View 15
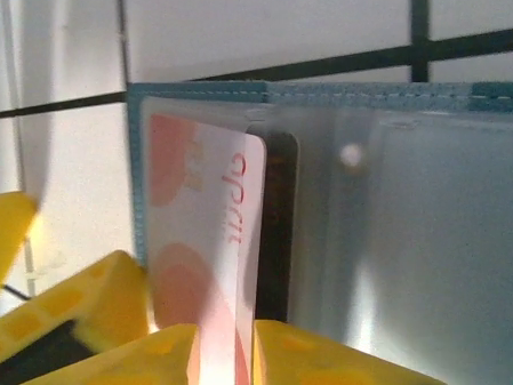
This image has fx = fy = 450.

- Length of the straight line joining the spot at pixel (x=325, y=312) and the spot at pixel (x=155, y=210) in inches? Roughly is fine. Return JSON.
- {"answer_in": 2}
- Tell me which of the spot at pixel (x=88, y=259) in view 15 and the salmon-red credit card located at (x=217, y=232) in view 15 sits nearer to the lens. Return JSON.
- {"answer": "salmon-red credit card located at (x=217, y=232) in view 15"}
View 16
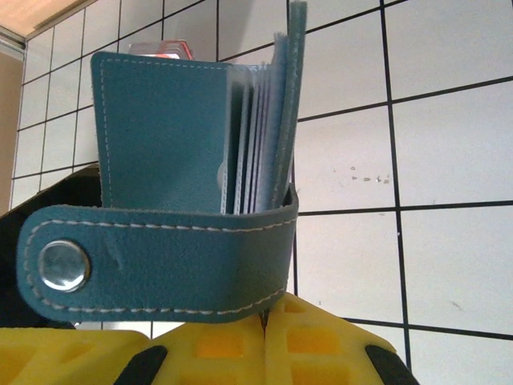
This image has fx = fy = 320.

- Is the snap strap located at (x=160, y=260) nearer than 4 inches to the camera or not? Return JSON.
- {"answer": true}
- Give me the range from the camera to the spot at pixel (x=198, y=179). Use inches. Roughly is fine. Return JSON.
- {"answer_in": 6}
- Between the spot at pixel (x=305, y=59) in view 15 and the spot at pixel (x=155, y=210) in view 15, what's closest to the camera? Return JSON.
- {"answer": "spot at pixel (x=305, y=59) in view 15"}
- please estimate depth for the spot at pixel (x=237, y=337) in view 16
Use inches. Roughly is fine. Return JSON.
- {"answer_in": 3}
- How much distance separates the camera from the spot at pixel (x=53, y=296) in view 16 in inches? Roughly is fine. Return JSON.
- {"answer_in": 2}
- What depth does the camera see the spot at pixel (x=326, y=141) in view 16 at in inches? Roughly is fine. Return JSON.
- {"answer_in": 13}
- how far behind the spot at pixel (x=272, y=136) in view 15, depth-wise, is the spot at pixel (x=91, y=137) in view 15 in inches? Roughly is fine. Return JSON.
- {"answer_in": 3}
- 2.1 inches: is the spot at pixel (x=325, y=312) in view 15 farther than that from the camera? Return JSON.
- {"answer": true}
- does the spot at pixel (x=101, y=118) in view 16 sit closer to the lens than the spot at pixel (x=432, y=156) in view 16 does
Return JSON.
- {"answer": true}
